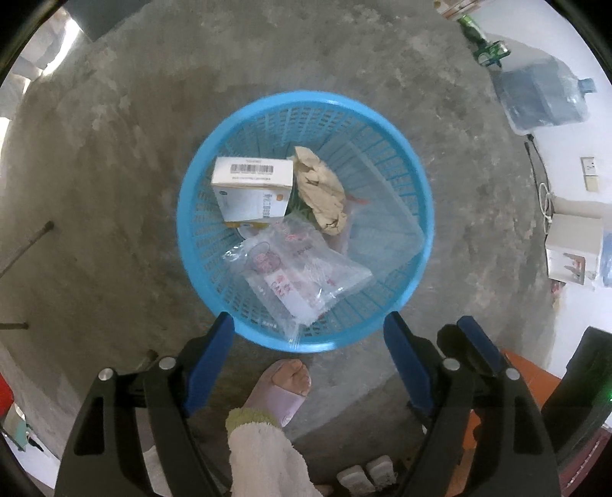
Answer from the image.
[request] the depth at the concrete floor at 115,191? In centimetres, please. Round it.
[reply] 32 cm.
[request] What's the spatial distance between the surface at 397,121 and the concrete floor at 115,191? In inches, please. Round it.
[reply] 24 in.
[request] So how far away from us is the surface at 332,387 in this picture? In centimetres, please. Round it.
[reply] 50 cm.
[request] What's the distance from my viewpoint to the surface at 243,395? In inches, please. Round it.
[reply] 17 in.
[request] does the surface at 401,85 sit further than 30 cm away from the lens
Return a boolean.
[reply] True
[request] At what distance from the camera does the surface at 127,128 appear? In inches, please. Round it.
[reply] 12 in.
